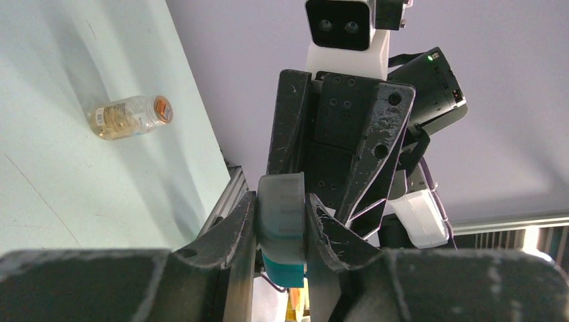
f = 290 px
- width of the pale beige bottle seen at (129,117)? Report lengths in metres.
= 0.046
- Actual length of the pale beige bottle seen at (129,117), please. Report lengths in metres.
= 0.105
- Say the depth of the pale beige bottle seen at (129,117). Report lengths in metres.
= 0.361
